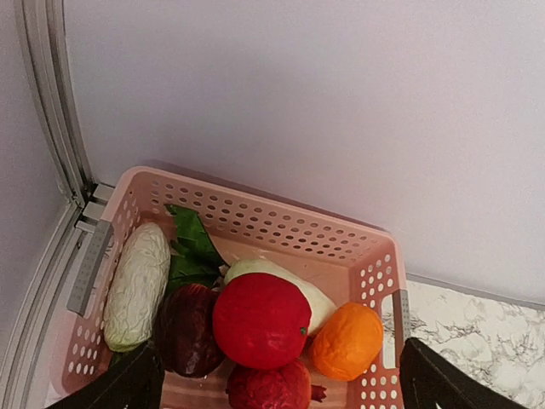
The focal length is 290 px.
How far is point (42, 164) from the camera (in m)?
0.245
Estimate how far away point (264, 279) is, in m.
0.211
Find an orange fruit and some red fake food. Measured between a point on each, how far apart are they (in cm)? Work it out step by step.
Orange fruit: at (345, 348), depth ≈ 22.8 cm
Red fake food: at (261, 311), depth ≈ 19.2 cm
Offset in the image plane ≈ 8.7 cm
Depth offset = 22.8 - 19.2 = 3.6 cm
Total distance = sqrt(offset in the image plane^2 + depth offset^2) = sqrt(8.7^2 + 3.6^2) = 9.4 cm
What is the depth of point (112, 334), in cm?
20.2
